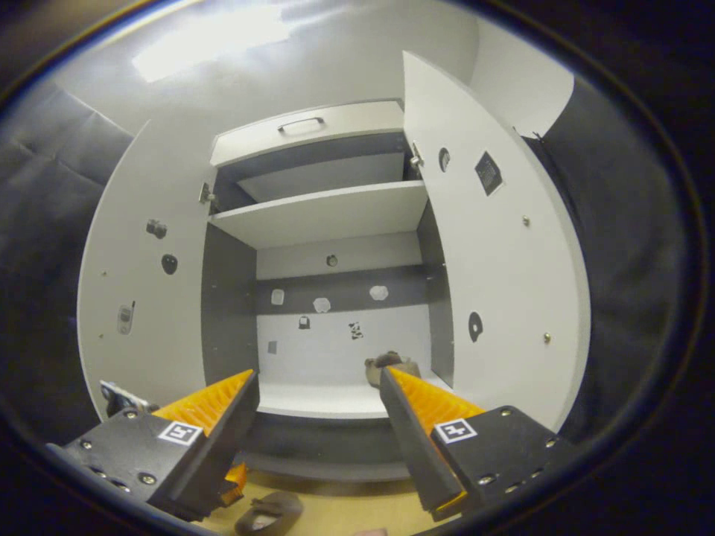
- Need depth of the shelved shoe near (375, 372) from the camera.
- 45.9 centimetres.
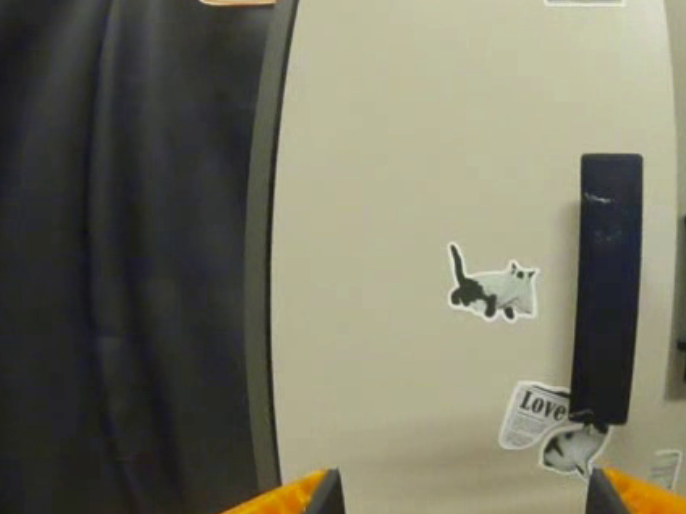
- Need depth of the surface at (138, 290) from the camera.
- 71.3 centimetres.
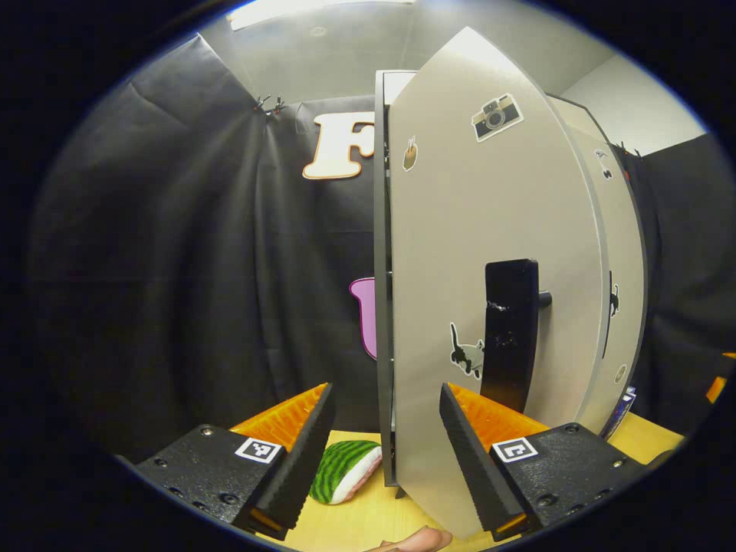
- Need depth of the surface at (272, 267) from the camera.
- 65.0 centimetres.
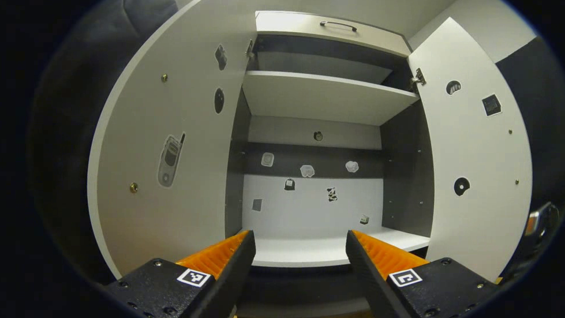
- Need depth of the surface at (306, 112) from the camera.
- 57.5 centimetres.
